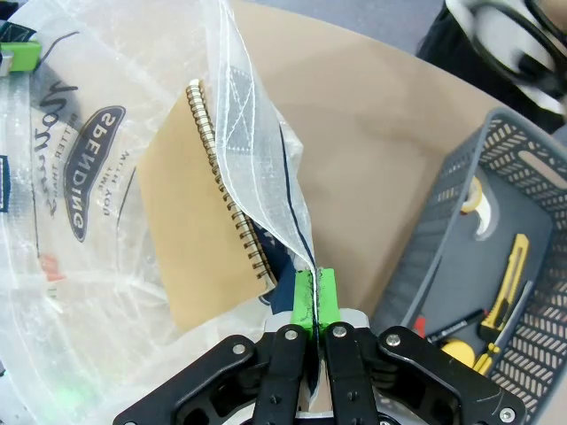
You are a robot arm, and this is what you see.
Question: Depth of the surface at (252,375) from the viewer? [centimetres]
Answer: Approximately 9.3 centimetres

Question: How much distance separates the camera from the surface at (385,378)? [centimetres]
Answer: Approximately 9.1 centimetres

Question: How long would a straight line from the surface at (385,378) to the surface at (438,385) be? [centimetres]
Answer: Approximately 2.0 centimetres

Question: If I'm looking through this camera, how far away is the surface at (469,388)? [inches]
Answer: Approximately 2.8 inches

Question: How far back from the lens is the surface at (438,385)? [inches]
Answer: Approximately 3.0 inches

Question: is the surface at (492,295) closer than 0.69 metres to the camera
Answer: Yes

